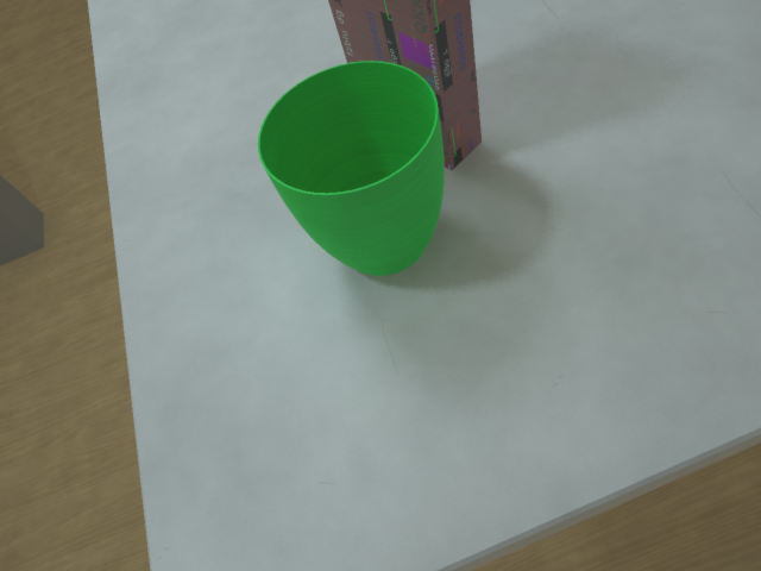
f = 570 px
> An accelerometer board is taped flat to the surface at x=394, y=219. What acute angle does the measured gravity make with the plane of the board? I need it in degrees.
4
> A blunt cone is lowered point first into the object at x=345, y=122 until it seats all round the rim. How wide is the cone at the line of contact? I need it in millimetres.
83
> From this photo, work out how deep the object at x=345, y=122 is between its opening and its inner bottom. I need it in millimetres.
87
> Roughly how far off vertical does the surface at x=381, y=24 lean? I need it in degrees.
0
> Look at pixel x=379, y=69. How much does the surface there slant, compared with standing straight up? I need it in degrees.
1
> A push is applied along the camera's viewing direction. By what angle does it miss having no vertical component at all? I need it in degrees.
56
